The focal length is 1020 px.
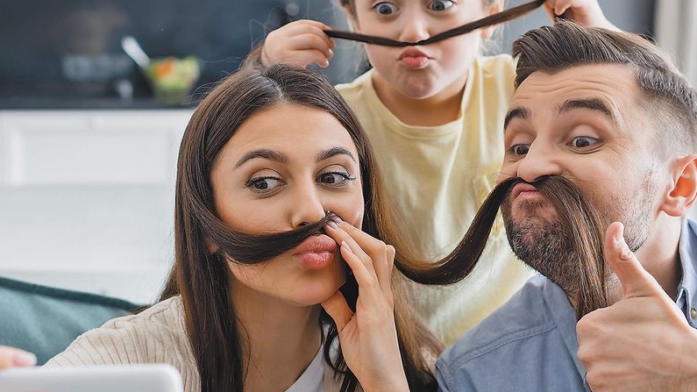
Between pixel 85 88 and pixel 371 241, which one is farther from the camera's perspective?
pixel 85 88

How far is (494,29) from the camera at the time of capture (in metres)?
2.11

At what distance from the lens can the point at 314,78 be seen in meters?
1.50

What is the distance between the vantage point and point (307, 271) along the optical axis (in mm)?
1347

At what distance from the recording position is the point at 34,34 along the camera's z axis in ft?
16.8

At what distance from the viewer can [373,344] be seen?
53.2 inches

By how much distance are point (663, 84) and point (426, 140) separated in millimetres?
525

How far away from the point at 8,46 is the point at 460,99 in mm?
3733

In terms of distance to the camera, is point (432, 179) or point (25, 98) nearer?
point (432, 179)

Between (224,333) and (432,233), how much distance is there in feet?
1.78

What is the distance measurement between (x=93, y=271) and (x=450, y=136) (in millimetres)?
793

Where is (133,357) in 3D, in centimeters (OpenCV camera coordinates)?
(-29, 21, 136)

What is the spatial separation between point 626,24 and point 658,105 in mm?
2206

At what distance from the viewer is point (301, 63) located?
165cm

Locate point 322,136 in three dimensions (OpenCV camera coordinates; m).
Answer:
(-0.04, -0.08, 1.42)

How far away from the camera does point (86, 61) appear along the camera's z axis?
16.8ft

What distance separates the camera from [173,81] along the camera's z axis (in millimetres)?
4775

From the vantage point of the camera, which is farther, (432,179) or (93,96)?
(93,96)

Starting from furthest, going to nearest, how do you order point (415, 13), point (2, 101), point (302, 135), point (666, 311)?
point (2, 101) > point (415, 13) > point (302, 135) > point (666, 311)

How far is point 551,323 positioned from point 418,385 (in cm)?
22

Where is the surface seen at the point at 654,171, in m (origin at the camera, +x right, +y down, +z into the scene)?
(0.43, -0.03, 1.45)

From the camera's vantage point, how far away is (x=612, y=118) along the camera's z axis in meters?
1.41

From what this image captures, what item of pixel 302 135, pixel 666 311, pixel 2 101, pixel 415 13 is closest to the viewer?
pixel 666 311
